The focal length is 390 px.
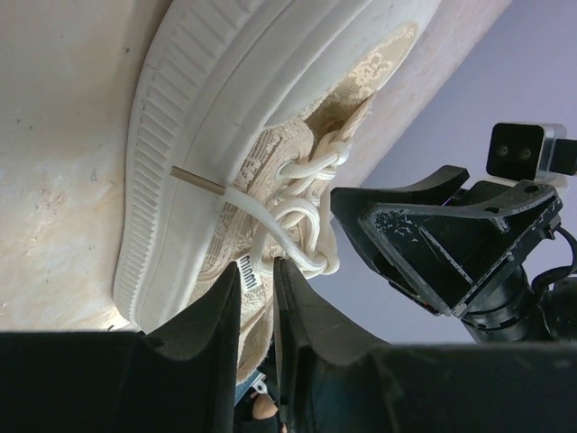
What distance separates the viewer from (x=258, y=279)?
0.169 metres

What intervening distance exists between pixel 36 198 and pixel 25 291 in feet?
0.182

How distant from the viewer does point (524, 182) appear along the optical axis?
257mm

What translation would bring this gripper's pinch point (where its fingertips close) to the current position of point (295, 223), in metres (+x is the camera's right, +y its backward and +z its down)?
(0.013, -0.009, -0.017)

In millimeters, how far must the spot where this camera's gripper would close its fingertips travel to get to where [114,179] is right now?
68

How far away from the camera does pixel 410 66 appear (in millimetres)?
380

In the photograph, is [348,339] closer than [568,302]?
Yes

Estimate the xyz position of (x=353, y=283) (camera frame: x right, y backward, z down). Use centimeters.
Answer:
(13.2, -80.8, 13.7)

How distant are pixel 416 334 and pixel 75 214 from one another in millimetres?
738

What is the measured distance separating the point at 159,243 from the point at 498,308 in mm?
240

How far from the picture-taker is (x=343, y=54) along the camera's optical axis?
0.360ft

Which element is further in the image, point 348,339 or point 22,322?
point 22,322

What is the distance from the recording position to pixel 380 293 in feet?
2.576

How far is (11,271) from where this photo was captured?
13.8 cm

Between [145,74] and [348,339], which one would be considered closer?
[348,339]

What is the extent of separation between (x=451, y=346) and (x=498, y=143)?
1.038 ft

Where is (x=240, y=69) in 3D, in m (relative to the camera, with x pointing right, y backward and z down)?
(-0.013, -0.106, -0.041)

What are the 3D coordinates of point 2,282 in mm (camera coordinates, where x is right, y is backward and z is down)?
(-109, -139, 25)

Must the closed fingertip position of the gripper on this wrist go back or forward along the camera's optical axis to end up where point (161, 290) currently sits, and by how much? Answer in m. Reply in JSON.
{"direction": "forward", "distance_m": 0.035}

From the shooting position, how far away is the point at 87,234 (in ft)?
0.529

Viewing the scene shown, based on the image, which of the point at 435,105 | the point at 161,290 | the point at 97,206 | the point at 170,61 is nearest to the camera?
the point at 170,61

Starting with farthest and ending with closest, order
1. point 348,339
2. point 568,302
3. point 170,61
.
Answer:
1. point 568,302
2. point 170,61
3. point 348,339

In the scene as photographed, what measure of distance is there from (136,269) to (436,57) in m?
0.401

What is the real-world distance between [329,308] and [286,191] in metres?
0.061

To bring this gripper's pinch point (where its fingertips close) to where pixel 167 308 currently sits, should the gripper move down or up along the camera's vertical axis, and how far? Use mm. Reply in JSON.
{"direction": "down", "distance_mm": 27}

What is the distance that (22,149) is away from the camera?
0.349 feet

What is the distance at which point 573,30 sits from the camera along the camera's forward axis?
58.5cm
